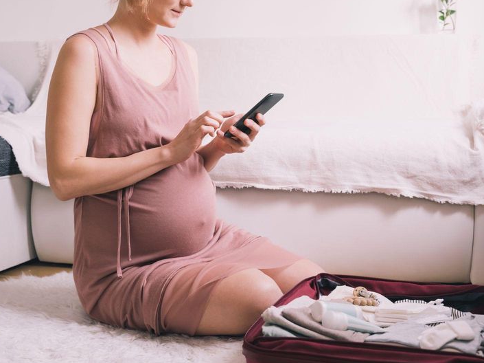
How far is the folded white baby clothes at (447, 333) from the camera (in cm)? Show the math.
Endpoints: (418, 344), (474, 329)
Physical size: about 9.7 cm
Size in pixels = sqrt((474 - 418)^2 + (344 - 329)^2) = 58 px
Focal length: about 600 px
Depth = focal length * physical size / size in pixels = 600 * 9.7 / 58 = 100.3 cm
